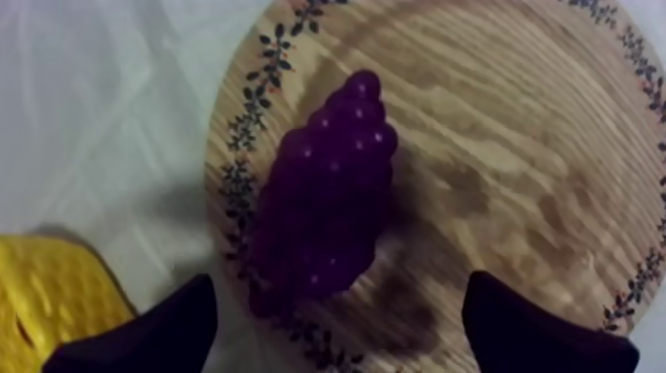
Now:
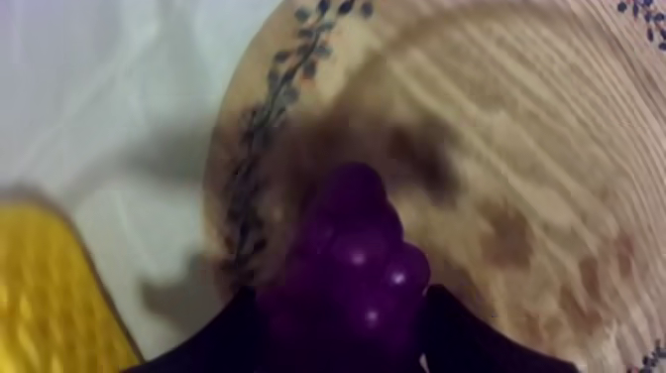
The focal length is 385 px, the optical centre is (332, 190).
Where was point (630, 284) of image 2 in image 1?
[594, 214]
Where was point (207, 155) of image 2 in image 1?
[204, 164]
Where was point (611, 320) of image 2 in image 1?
[585, 251]
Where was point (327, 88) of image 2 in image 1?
[291, 93]
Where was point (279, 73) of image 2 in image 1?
[252, 89]
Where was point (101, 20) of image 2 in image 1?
[102, 70]
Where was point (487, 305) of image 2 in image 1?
[460, 253]
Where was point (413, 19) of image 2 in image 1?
[352, 27]
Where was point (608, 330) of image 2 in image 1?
[584, 261]
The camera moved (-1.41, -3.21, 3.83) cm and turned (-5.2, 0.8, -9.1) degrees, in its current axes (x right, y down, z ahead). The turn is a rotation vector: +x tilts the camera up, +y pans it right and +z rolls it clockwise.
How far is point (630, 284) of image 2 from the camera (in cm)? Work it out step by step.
Same point in image 1: (594, 214)
Lens distortion: too large to triangulate
Depth by eye ≈ 17.2 cm
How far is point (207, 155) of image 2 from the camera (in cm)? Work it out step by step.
Same point in image 1: (204, 164)
Lens distortion: small
With the camera's turn undone = (204, 164) rotated by (5.2, -0.8, 9.1) degrees = (205, 108)
Parallax in y = 108 − 155 = -47 px
Pixels from centre = 108 − 190 = -82 px
Depth = (focal length × move down − pixels from centre × move ahead) ÷ parallax = (385 × (-3.21) − (-82) × 3.83) ÷ (-47) = (-1235.85 − (-314.06)) ÷ (-47) = -921.79 ÷ (-47) = 19.6 cm
